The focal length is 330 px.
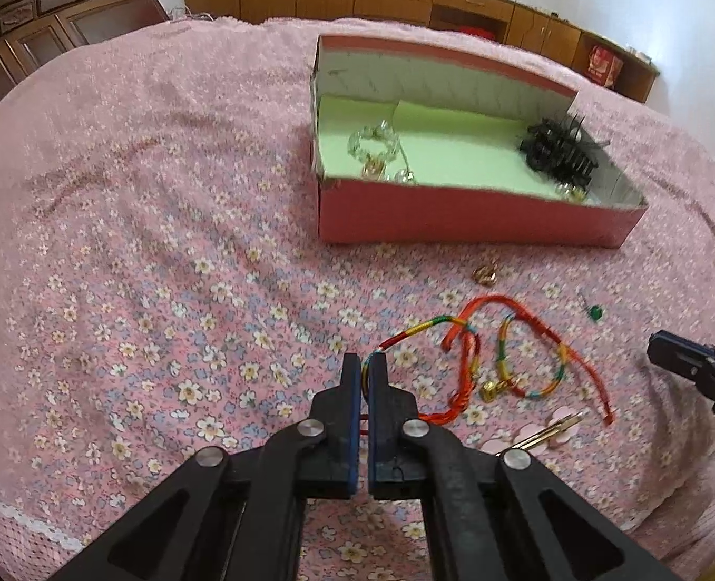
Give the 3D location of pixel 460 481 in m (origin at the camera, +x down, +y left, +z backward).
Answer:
(0.041, -0.022, -0.058)

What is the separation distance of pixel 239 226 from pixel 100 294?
9.9cm

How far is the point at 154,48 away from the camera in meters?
0.410

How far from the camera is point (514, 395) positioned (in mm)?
147

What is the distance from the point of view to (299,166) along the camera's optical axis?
0.727ft

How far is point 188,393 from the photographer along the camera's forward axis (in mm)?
129

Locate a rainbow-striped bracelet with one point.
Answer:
(421, 328)

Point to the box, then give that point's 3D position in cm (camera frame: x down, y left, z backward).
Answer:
[474, 218], at (-4.1, -6.7, -17.4)

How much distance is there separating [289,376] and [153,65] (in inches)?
22.63

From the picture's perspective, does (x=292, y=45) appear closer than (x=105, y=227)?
No

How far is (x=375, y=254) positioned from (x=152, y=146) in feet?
0.770

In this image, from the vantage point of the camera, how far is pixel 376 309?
167 millimetres

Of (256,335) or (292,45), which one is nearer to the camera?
(256,335)

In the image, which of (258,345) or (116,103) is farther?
(116,103)

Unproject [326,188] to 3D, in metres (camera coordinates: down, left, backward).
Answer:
(-0.050, 0.015, -0.153)

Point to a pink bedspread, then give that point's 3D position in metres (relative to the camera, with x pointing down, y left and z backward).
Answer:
(158, 265), at (-0.014, 0.117, -0.164)

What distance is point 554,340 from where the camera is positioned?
0.155 meters

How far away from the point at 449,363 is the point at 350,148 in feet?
0.597

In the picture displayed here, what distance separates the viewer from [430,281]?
0.594 feet

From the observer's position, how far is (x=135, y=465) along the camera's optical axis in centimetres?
10.6
